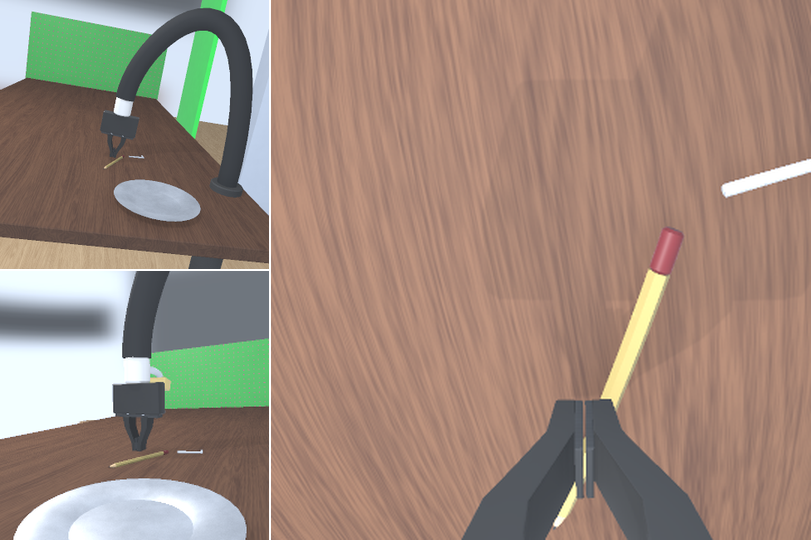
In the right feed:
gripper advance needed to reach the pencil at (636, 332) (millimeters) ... 12
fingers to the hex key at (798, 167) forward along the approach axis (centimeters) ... 1.4
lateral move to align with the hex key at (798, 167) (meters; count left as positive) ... -0.071
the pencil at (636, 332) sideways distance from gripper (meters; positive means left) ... -0.017
